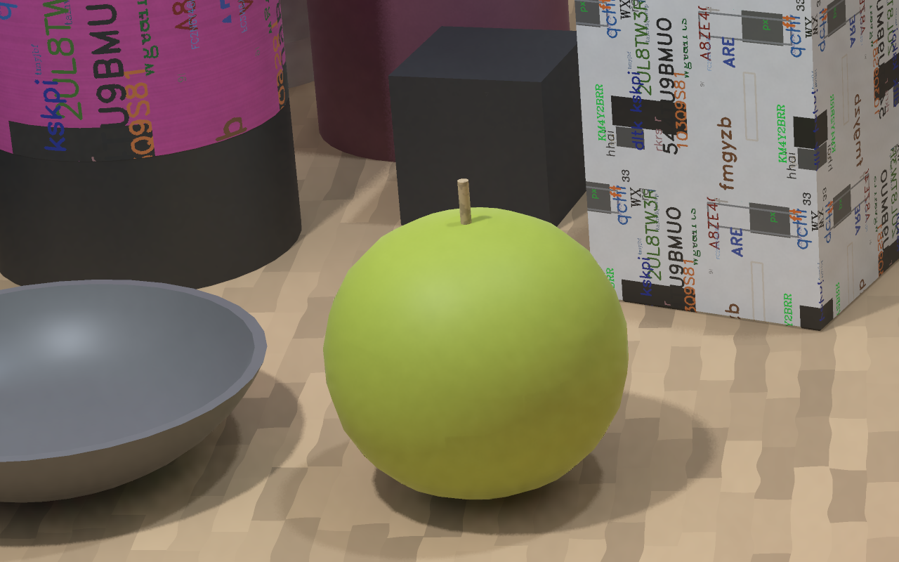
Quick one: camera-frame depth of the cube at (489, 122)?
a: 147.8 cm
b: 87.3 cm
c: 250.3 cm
b: 87.3 cm

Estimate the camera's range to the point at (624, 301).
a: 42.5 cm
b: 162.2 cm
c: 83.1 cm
c: 83.1 cm

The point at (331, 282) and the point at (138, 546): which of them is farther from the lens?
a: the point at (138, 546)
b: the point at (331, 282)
b: the point at (331, 282)

